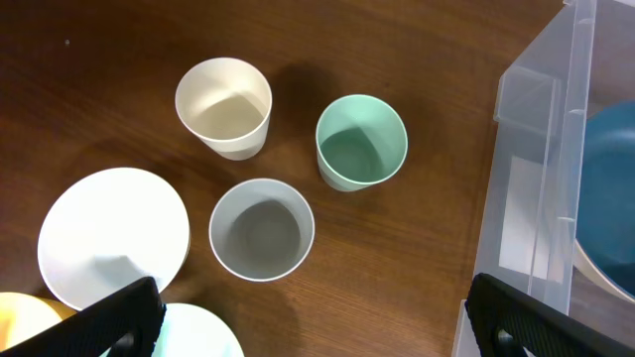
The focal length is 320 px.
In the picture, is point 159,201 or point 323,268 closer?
point 159,201

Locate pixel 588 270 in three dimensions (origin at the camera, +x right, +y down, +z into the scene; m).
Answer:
(0.234, 0.079, 0.277)

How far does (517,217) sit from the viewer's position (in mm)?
293

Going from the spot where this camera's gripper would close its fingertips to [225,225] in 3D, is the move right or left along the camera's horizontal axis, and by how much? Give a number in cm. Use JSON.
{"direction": "left", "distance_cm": 7.8}

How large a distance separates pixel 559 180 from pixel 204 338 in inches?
12.45

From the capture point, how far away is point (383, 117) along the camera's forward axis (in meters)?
0.287

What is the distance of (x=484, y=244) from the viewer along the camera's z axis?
0.338 m

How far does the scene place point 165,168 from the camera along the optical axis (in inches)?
13.19

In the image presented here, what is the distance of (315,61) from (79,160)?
275 mm

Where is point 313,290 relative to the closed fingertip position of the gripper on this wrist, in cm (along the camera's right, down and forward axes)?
(-0.5, 7.4, 22.0)

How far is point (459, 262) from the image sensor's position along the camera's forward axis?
33.3cm

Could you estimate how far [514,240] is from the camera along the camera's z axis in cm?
29.3

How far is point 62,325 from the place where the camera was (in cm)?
6.5

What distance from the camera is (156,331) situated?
0.093m

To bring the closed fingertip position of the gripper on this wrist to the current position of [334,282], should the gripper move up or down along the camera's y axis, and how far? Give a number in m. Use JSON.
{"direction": "down", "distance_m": 0.068}

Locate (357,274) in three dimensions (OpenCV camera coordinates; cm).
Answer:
(3.9, 9.5, 32.3)

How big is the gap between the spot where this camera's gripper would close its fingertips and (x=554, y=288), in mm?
189

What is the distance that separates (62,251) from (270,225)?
181 mm

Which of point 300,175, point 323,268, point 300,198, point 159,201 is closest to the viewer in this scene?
point 300,198

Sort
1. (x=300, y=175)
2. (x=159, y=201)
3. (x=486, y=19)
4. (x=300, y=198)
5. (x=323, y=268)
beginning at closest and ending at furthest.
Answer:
1. (x=300, y=198)
2. (x=159, y=201)
3. (x=323, y=268)
4. (x=300, y=175)
5. (x=486, y=19)

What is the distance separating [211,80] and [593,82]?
438 mm

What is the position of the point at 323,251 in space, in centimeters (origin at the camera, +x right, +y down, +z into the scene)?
(0.5, 7.2, 32.6)

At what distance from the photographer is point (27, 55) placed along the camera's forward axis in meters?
0.355

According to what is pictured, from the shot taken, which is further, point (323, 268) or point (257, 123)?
point (257, 123)

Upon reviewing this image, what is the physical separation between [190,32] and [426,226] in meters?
0.349

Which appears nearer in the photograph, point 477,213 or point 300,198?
point 300,198

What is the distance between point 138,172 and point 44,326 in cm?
15.5
